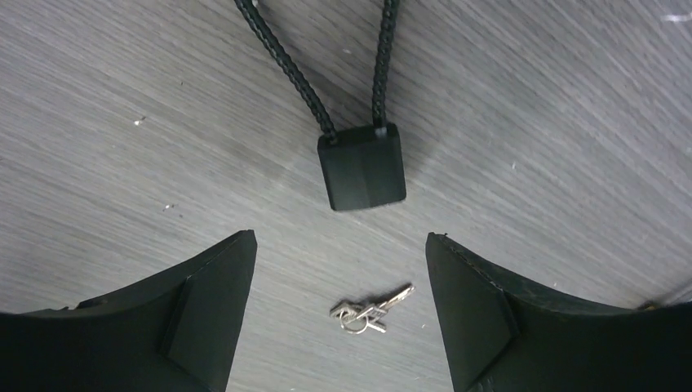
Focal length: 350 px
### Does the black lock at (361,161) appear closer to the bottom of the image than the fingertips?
Nope.

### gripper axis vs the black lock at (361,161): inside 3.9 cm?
Yep.

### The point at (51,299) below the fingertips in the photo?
Yep.

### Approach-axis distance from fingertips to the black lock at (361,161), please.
About 2.0 cm.

